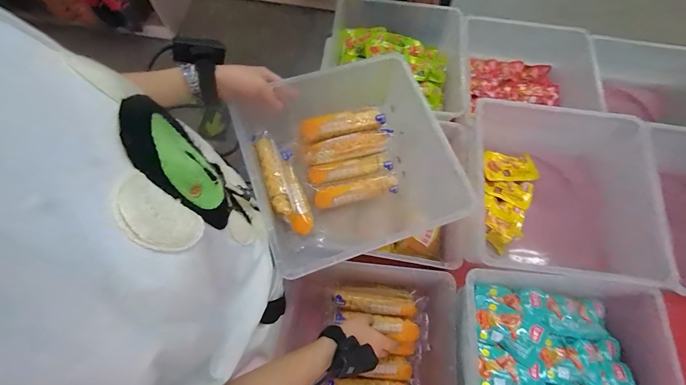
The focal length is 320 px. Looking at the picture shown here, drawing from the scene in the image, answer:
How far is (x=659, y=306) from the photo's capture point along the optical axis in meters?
0.48

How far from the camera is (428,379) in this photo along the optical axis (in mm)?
588

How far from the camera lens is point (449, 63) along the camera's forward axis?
0.78 meters

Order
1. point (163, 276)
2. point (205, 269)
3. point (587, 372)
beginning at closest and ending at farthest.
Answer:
1. point (163, 276)
2. point (205, 269)
3. point (587, 372)

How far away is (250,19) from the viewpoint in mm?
1886

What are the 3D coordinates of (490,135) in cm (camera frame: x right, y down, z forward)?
(30.7, -12.0, 67.3)

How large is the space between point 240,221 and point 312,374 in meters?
0.23

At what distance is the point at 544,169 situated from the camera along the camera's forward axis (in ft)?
2.18

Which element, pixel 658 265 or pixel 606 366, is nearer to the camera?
pixel 606 366

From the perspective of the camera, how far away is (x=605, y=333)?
527 mm

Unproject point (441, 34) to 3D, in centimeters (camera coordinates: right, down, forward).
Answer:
(23.6, -37.7, 77.1)

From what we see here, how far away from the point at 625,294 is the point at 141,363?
645mm

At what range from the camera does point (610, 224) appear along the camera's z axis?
61.3cm

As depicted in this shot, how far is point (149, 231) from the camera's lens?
214 millimetres

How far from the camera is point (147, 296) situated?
0.20 metres

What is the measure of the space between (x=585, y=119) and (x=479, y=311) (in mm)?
414

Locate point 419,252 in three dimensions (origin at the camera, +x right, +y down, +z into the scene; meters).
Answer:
(0.146, 0.115, 0.614)

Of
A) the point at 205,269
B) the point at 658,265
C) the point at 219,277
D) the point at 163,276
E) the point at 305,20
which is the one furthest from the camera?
the point at 305,20

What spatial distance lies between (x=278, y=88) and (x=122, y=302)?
0.39 meters

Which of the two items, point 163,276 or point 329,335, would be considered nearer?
point 163,276

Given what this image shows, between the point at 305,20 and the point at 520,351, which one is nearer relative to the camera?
the point at 520,351

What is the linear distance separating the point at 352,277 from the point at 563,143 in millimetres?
494

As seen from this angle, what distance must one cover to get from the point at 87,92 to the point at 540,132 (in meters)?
0.72
